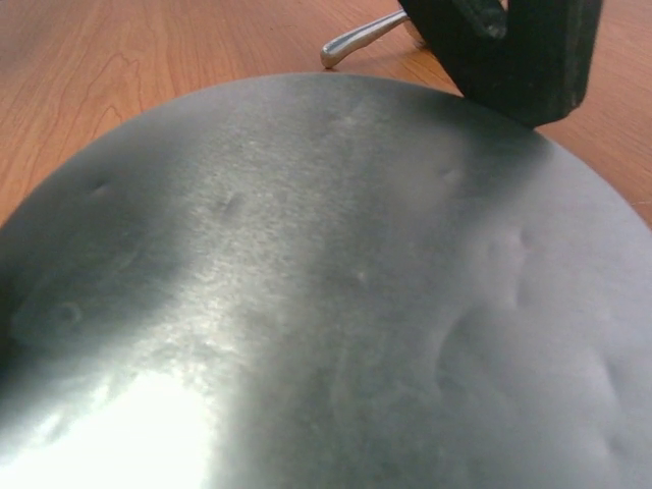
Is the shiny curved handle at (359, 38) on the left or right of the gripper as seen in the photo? right
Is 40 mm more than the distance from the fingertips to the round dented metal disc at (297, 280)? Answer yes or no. no
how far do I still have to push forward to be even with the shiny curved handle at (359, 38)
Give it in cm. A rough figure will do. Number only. 21
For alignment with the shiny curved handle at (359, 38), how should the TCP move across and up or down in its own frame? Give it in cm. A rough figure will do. 2 to the right / 8 up
